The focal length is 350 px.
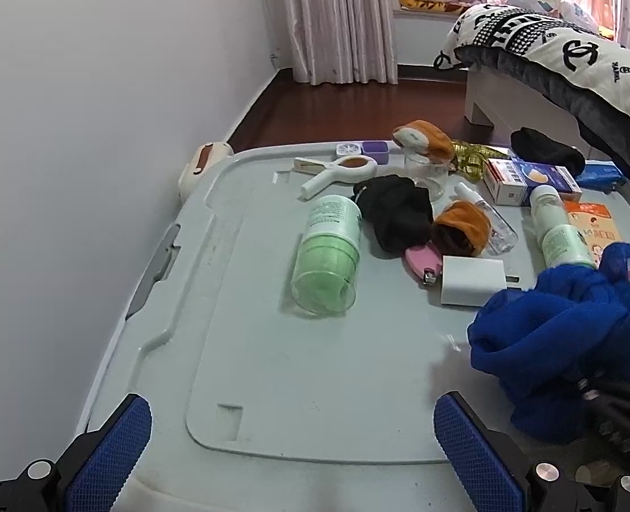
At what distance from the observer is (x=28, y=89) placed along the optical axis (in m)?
0.35

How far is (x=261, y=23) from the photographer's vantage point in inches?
59.42

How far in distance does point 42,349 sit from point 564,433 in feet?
1.99

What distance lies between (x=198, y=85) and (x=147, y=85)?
0.28 meters

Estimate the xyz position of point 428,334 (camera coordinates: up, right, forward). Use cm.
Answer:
(-5.5, 8.3, 23.9)

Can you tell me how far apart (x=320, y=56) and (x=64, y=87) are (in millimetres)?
1623

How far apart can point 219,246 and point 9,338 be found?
347 mm

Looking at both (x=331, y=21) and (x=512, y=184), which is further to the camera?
(x=331, y=21)

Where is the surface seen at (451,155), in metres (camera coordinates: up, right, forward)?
(0.105, 0.139, 0.330)

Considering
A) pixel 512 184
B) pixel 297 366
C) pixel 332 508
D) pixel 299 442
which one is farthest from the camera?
pixel 512 184

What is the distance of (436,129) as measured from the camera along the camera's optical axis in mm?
331

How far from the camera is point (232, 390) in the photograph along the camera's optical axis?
217 mm

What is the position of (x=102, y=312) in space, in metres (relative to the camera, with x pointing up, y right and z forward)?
(-0.095, -0.392, 0.554)

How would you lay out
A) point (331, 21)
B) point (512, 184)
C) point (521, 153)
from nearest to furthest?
1. point (512, 184)
2. point (521, 153)
3. point (331, 21)

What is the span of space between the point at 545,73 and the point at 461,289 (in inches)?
25.91

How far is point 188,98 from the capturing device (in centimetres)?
87.1

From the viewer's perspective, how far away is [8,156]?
1.097 ft

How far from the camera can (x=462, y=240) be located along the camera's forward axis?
274 millimetres

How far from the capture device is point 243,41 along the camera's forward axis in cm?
128.1

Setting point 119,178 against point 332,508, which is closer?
point 332,508

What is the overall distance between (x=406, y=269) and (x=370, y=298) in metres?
0.04

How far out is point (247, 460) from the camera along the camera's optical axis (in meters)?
0.18
